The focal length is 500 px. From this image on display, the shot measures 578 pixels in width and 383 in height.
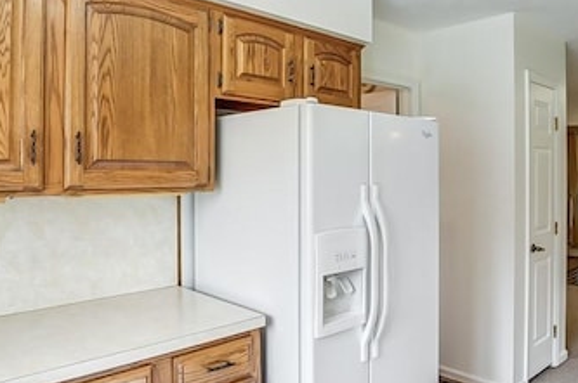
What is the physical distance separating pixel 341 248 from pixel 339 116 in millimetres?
484

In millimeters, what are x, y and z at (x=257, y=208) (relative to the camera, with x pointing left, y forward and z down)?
(112, 1918, 63)

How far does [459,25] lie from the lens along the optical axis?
316 centimetres

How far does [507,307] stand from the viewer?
302cm

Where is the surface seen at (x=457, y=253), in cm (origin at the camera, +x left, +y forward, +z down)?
(-113, 327, 41)

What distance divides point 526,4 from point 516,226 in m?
1.31

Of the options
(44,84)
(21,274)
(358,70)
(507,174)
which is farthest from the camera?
(507,174)

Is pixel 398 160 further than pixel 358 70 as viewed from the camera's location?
No

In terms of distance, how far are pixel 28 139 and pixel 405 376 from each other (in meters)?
1.69

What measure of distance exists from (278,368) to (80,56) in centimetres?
128

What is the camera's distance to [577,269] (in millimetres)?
6705

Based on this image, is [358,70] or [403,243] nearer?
[403,243]

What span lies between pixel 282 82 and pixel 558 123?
237cm

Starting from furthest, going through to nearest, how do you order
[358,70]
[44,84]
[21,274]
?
[358,70]
[21,274]
[44,84]

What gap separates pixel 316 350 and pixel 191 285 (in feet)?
2.47

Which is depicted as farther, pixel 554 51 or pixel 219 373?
pixel 554 51

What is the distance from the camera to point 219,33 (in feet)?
6.50

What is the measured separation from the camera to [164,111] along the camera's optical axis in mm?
1853

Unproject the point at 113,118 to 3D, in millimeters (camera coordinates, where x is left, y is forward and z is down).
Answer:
(587, 1738, -250)

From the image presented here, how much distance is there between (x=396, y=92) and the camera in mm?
3428

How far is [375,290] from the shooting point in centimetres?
194

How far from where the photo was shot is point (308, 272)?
177 cm

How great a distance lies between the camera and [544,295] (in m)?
3.37
